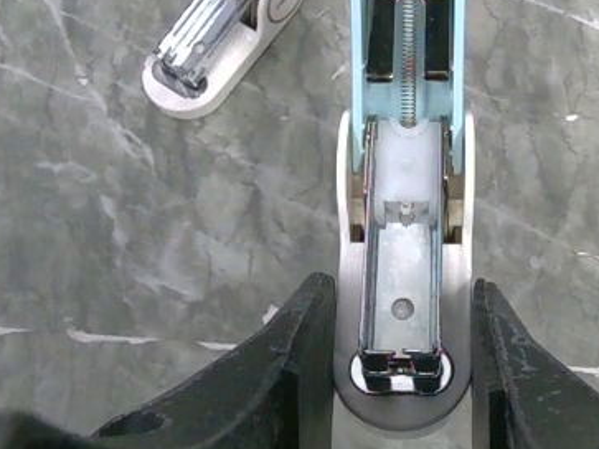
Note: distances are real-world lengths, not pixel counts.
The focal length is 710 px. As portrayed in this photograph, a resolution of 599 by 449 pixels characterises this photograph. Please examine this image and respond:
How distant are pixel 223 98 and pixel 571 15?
125 mm

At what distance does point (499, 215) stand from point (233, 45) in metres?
0.105

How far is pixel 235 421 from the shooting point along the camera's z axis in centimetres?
7.9

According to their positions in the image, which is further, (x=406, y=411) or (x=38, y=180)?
(x=38, y=180)

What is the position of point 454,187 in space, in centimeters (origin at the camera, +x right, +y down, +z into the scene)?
(3.2, -0.8, 14.2)

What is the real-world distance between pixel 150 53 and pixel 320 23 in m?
0.057

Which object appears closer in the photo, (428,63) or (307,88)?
(428,63)

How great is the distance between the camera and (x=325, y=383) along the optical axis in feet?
0.330

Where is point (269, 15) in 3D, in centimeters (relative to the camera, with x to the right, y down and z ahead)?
(-0.9, -6.9, 24.0)

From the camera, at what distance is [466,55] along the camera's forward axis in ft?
0.796

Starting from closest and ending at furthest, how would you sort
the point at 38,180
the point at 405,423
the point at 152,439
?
the point at 152,439
the point at 405,423
the point at 38,180

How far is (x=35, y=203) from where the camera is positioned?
249 mm

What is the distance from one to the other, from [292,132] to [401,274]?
11.4 centimetres

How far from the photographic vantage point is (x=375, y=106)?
0.483ft

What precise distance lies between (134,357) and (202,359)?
0.020m

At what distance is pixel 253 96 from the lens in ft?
0.813

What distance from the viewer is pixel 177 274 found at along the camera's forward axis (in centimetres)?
23.6

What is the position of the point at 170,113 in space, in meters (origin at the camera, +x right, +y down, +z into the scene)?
(-0.041, -0.037, 0.245)

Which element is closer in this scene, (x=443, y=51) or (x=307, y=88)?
(x=443, y=51)

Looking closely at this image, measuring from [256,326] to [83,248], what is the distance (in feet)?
0.200

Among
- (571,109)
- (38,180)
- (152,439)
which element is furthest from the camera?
(38,180)

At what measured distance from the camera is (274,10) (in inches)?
9.46

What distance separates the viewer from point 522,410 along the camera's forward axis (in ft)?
0.252
